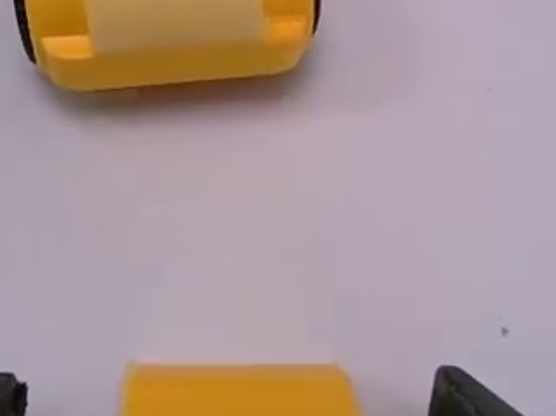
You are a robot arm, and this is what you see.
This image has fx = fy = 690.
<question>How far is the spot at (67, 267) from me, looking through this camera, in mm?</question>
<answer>121 mm from the camera.</answer>
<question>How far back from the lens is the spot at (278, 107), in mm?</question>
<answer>The depth is 145 mm.</answer>
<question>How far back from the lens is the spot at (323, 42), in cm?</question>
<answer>It's about 15.7 cm away.</answer>
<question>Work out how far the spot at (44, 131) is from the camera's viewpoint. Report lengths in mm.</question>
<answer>Roughly 137 mm.</answer>
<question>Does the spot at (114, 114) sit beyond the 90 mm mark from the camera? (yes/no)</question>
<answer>Yes.</answer>
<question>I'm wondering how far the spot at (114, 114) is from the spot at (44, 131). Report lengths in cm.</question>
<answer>It's about 1.5 cm.</answer>
